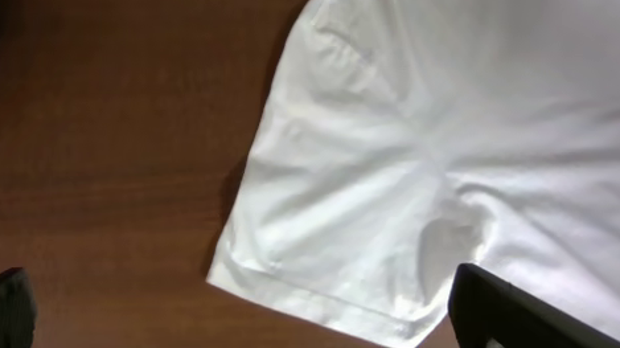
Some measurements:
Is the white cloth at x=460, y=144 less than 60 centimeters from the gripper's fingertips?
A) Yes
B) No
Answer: A) Yes
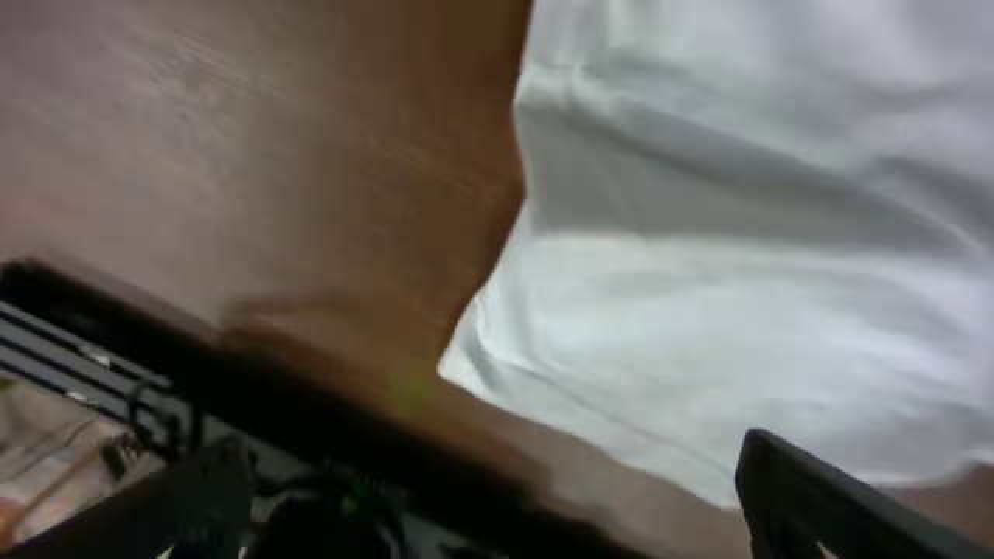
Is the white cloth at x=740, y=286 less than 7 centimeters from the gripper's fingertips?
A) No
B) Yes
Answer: A) No
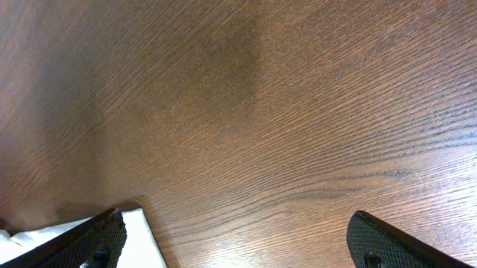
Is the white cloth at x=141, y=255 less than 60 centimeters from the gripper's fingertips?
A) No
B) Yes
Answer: B) Yes
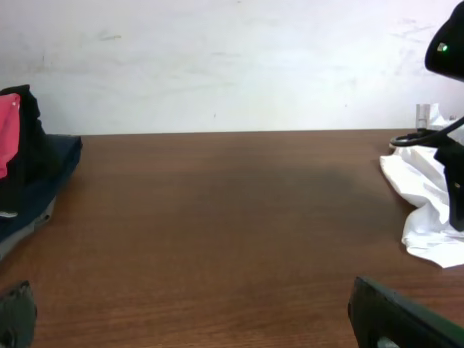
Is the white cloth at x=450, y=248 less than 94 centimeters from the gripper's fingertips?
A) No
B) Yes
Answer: B) Yes
